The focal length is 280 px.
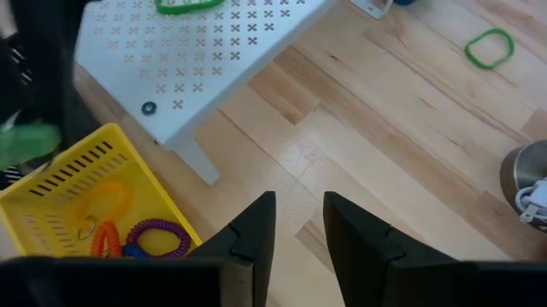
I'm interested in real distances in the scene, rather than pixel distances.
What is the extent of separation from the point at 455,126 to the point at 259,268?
0.33 meters

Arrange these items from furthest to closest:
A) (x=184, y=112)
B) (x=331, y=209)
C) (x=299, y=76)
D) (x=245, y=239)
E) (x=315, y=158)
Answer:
(x=299, y=76) > (x=315, y=158) > (x=184, y=112) > (x=331, y=209) > (x=245, y=239)

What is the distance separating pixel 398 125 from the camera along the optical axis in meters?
0.32

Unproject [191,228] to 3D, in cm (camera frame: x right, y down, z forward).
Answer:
(-6.6, 5.9, 22.2)

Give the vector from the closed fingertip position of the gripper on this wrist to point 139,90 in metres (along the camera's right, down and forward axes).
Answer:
(-0.093, -0.058, 0.061)

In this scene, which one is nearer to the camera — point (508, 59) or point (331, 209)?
point (331, 209)

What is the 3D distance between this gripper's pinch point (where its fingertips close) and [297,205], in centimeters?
17.9

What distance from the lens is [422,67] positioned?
342 millimetres

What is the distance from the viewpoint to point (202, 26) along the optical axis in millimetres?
187

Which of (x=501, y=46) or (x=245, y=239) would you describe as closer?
(x=245, y=239)

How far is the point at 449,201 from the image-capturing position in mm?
288

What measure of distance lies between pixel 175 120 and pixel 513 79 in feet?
1.31

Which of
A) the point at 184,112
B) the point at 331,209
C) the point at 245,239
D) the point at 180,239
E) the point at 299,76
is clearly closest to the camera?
the point at 245,239

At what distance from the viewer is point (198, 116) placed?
6.63 inches

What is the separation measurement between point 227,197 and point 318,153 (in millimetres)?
107

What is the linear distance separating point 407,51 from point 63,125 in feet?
1.21

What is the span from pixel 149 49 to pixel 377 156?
241 mm

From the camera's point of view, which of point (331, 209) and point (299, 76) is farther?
point (299, 76)

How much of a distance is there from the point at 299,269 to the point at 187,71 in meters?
0.20

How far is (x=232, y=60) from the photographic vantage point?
178mm

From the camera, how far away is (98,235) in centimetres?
25.3

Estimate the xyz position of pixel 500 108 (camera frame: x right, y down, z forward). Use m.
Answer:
(0.268, -0.055, 0.324)

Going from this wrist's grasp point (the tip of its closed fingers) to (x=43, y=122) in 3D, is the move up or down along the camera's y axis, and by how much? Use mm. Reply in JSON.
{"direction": "up", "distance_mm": 31}

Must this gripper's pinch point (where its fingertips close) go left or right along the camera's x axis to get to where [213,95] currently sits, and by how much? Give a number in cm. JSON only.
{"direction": "left", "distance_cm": 4.7}

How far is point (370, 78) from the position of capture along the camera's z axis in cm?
33.5

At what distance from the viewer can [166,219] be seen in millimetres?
277

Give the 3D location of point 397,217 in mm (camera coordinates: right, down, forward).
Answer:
(127, 64, 282)
